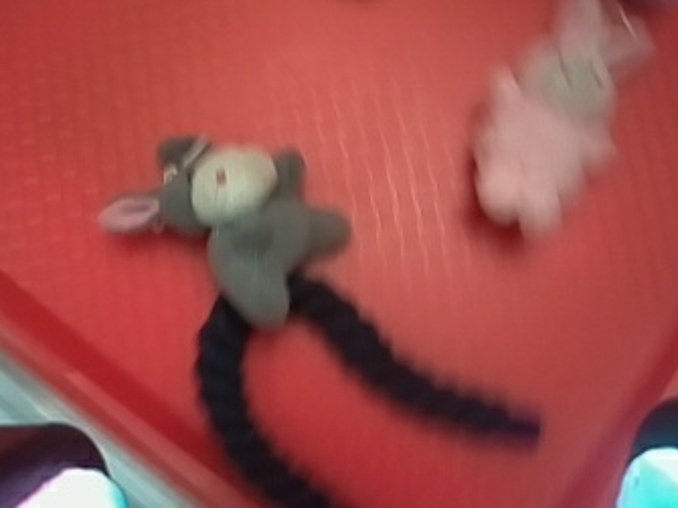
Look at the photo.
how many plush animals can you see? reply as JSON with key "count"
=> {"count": 2}
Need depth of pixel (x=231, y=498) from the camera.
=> 10.2 inches.
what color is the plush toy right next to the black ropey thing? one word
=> Gray
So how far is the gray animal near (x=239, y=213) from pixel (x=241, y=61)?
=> 3.3 inches.
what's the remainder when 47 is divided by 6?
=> The remainder is 5.
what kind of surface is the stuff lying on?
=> It's lying on a red, textured surface that looks like the bottom of a tray.
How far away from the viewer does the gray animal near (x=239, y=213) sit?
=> 9.6 inches.
